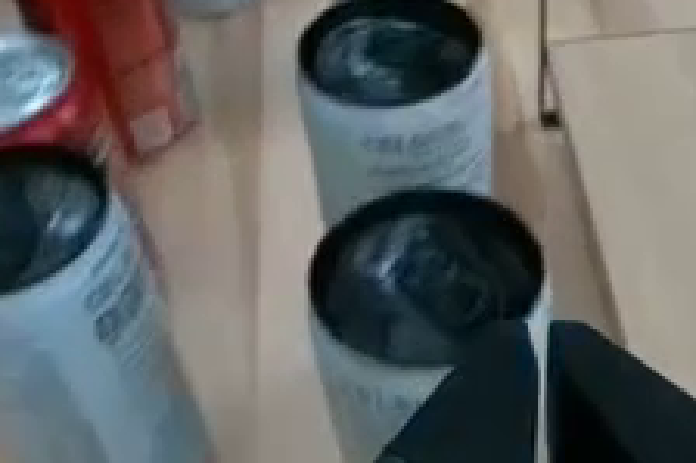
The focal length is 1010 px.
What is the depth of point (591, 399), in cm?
8.5
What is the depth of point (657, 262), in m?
0.374
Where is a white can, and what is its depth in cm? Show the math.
Location: (393, 51)
Edge pixels: (302, 117), (489, 83)
Span in the image = √((489 - 302)² + (117 - 83)²) = 190 px
Actual span ≈ 5.4 cm
Distance from the camera = focal length × actual span / span in the image = 1010 × 5.4 / 190 = 28.7 cm
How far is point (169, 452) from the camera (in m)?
0.298
